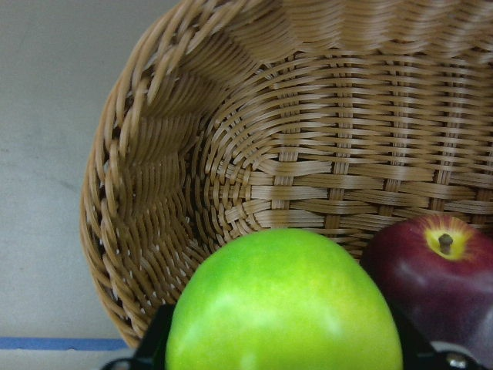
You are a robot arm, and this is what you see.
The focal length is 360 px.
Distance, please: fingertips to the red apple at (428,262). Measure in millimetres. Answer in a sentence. The gap between the jaw tips and the red apple at (428,262) is about 84 millimeters.
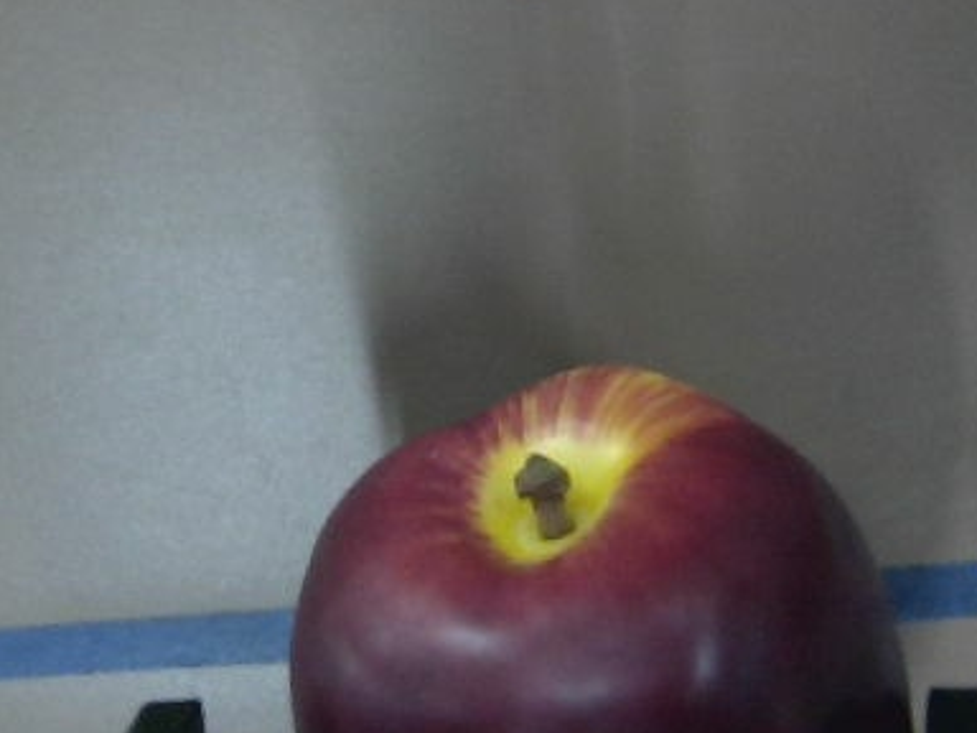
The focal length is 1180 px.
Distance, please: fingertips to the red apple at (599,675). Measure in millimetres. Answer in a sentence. The gap between the jaw tips and the red apple at (599,675) is about 43 millimeters.
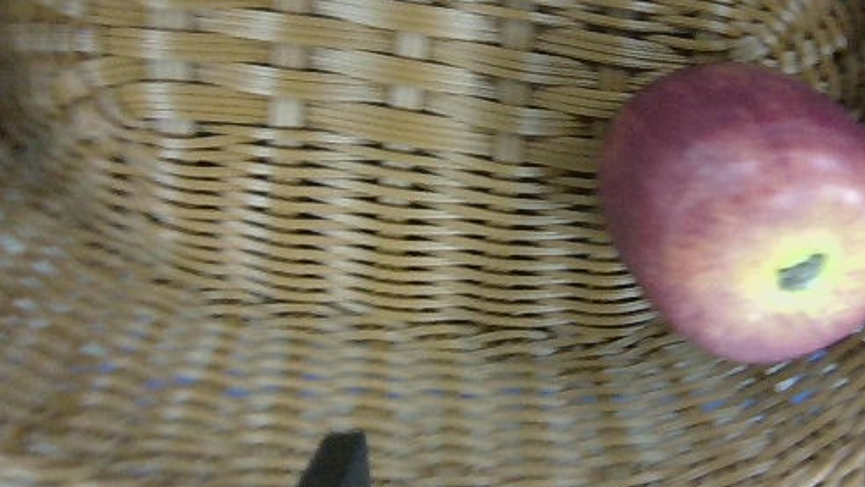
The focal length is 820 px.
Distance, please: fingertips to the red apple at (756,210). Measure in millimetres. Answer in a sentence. The gap between the jaw tips and the red apple at (756,210) is about 71 millimeters.
